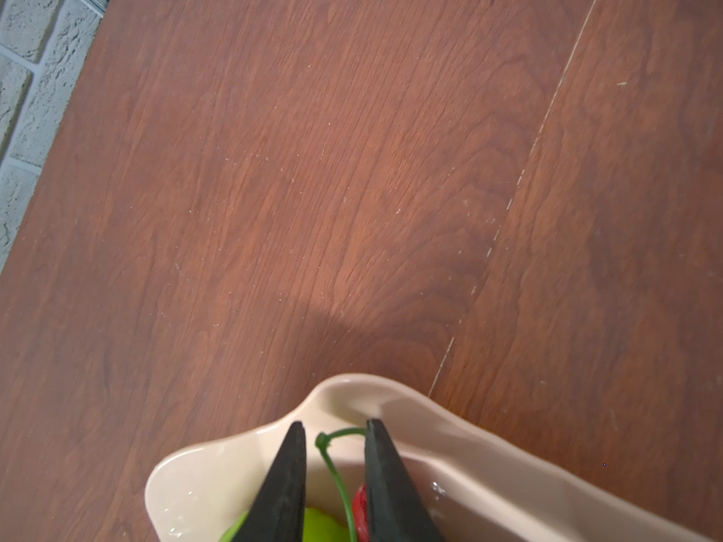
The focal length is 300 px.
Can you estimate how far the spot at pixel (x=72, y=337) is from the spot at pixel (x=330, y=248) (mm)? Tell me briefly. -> Roughly 286 mm in a straight line.
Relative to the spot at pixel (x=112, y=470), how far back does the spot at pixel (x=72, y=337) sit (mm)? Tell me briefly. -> by 48 mm
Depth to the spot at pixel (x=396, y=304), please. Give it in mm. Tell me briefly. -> Maybe 167 mm.
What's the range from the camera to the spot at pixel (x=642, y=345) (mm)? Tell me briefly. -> Somewhere near 130 mm.
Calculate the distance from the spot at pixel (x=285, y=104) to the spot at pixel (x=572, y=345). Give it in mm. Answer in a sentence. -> That's roughly 222 mm.
